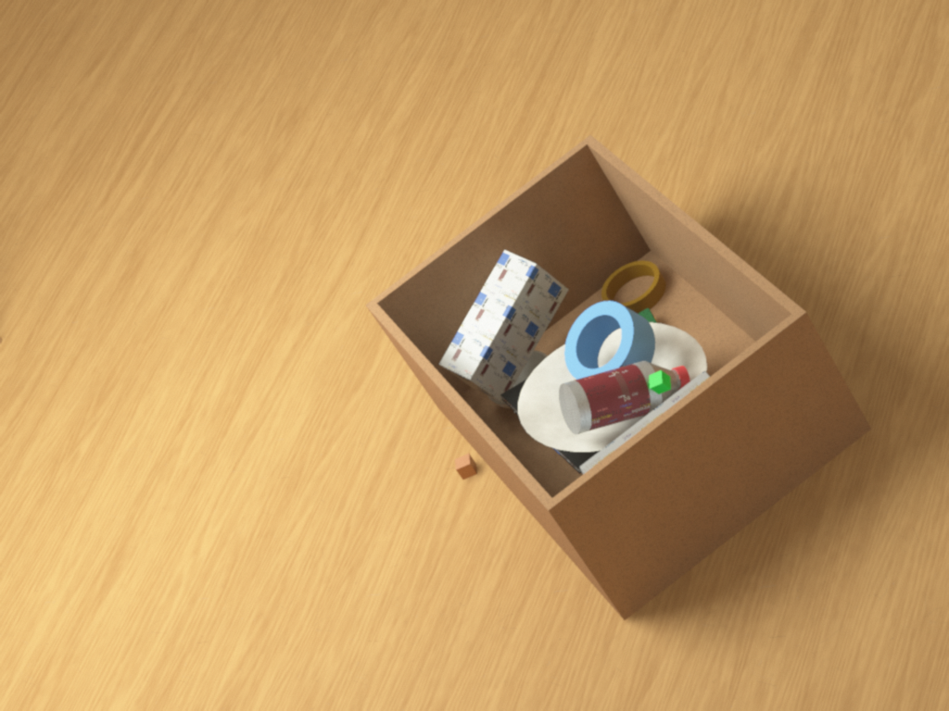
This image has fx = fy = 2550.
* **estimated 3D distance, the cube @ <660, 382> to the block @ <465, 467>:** 0.4 metres
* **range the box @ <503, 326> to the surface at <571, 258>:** 0.2 metres
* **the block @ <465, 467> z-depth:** 3.6 metres
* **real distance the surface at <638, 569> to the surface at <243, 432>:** 0.9 metres
